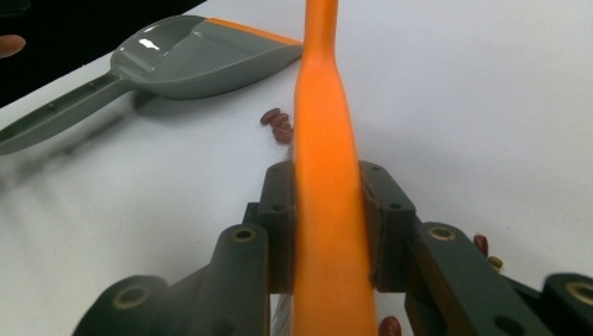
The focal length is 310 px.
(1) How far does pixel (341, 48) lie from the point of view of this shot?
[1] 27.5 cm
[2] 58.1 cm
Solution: 1
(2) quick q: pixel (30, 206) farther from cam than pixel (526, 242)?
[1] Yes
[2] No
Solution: 1
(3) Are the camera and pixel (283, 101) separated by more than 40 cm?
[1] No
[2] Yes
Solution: 1
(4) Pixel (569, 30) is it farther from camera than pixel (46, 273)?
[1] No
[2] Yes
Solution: 2
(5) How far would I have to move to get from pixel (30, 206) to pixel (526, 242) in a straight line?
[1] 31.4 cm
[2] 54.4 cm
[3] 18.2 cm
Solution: 1
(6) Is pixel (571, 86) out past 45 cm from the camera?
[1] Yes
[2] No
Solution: 2
